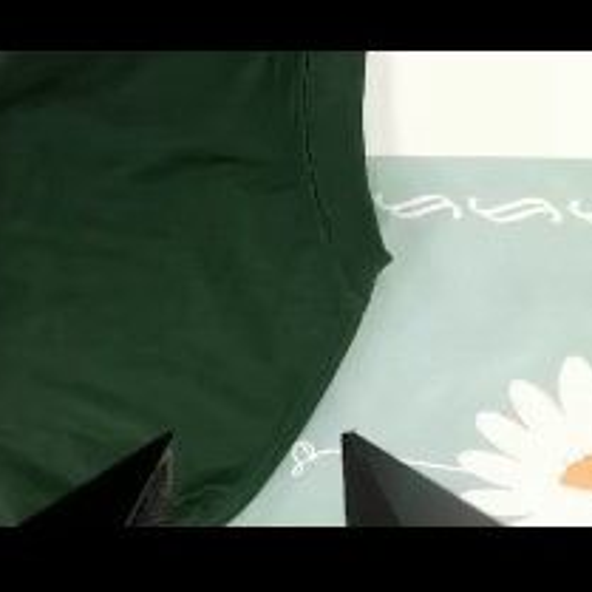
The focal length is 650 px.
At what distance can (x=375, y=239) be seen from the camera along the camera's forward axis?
273 millimetres

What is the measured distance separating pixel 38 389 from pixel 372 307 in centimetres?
19.2

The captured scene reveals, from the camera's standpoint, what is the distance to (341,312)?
11.39 inches

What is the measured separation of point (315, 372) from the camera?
0.303 m

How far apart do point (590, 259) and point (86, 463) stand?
27.3 cm

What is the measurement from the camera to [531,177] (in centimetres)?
25.1

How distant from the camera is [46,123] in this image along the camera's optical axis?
29.4cm

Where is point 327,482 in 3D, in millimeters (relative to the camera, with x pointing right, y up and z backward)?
(16, -95, -326)

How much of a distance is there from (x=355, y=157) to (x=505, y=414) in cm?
12.9

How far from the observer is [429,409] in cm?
29.7

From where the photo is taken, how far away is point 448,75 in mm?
246

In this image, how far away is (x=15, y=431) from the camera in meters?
0.360

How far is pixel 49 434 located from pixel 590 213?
0.290m

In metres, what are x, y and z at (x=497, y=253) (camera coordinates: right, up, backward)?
(0.079, 0.017, -0.264)

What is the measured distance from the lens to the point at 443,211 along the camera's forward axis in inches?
10.40

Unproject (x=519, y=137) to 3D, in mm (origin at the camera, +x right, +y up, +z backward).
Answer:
(82, 58, -247)

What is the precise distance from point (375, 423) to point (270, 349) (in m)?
0.060

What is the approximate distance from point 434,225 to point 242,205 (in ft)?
0.268
